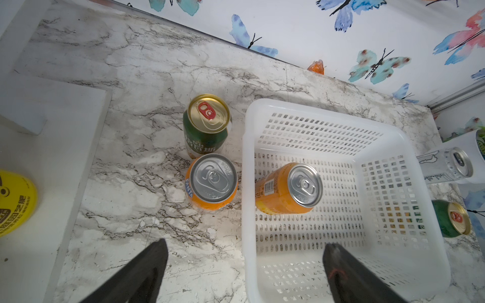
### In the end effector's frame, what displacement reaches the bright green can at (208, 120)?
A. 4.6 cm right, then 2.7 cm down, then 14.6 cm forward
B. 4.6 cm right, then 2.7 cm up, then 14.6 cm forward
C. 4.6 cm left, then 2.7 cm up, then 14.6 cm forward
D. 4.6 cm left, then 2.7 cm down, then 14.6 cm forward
C

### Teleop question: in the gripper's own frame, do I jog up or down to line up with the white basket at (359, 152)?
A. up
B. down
B

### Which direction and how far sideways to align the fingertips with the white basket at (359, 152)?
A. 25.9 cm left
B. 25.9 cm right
B

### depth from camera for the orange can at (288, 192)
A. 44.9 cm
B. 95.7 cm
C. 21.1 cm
C

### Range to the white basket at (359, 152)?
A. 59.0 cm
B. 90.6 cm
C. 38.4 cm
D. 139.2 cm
C

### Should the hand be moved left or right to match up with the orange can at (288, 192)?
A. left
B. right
B

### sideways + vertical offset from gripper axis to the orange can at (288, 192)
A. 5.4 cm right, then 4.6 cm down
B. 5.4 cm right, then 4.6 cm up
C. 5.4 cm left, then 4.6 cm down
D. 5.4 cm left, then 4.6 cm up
A

